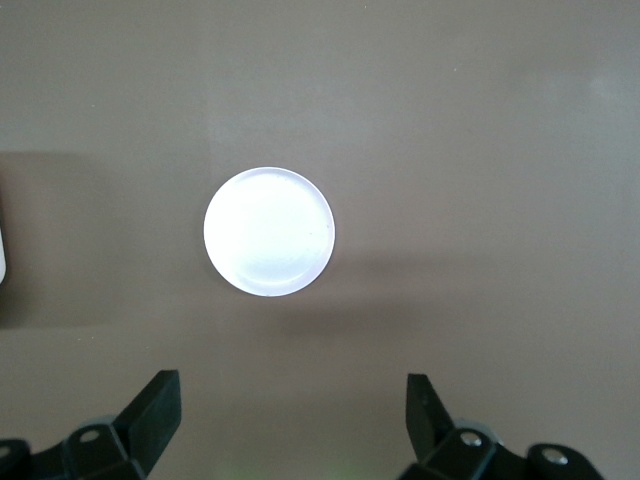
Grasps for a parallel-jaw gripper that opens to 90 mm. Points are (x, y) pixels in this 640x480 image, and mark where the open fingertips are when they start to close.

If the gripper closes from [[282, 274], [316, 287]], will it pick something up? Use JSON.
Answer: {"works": false, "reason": "slips"}

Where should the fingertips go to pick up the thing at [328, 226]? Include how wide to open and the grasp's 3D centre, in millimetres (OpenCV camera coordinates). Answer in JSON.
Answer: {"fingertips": [[288, 267], [310, 294]], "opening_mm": 53, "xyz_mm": [-34, 58, 575]}

